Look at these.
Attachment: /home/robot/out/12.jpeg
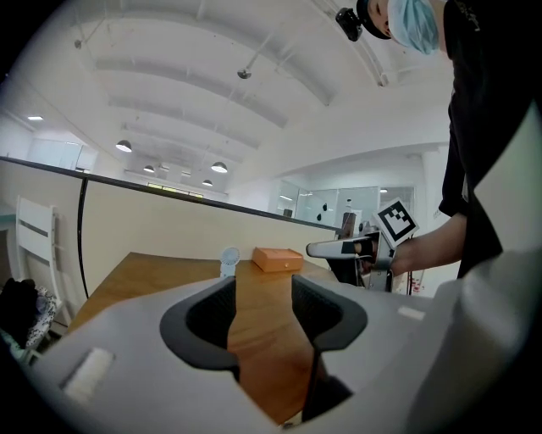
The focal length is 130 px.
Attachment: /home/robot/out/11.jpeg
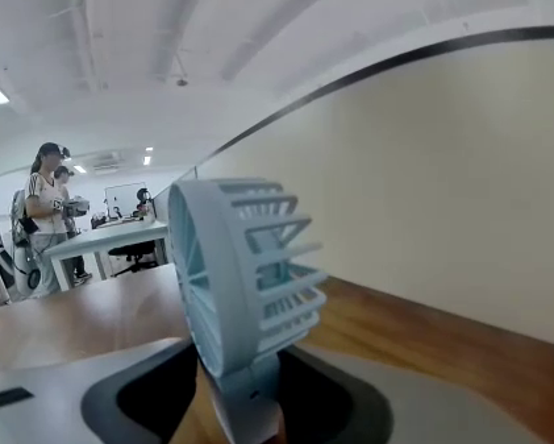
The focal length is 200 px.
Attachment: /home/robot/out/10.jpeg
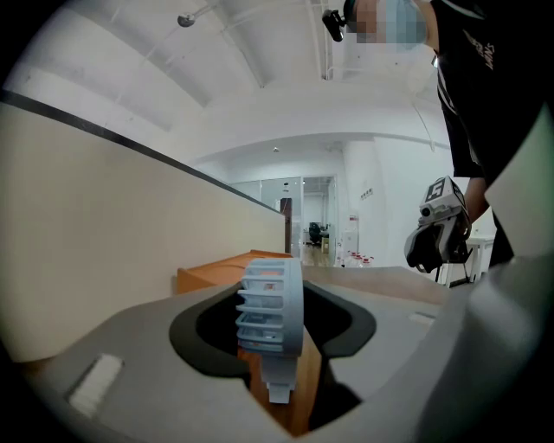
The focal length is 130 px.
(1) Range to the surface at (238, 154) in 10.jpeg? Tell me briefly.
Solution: Roughly 231 cm.
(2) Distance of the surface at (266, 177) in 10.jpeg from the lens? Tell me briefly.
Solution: About 393 cm from the camera.
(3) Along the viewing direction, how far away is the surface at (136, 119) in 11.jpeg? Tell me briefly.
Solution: It's about 311 cm away.
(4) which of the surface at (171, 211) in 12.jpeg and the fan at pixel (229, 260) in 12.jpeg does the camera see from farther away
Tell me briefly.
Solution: The surface at (171, 211) in 12.jpeg is further away.
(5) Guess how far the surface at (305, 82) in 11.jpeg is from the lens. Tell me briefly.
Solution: 424 cm from the camera.
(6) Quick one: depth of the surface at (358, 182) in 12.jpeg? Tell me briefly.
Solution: The surface at (358, 182) in 12.jpeg sits about 328 cm away.
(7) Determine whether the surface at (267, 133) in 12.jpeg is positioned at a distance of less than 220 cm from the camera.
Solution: no
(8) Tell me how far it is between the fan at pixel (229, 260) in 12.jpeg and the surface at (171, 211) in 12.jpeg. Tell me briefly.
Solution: Estimated: 34 cm.
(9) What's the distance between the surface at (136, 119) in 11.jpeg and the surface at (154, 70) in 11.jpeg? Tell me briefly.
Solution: My estimate is 102 cm.
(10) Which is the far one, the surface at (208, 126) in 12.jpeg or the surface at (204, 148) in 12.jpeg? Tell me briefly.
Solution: The surface at (204, 148) in 12.jpeg lies farther out.
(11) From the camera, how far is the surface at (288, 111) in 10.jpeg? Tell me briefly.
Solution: It's about 178 cm away.
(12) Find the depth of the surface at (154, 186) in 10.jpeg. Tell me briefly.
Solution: 16 cm, roughly.
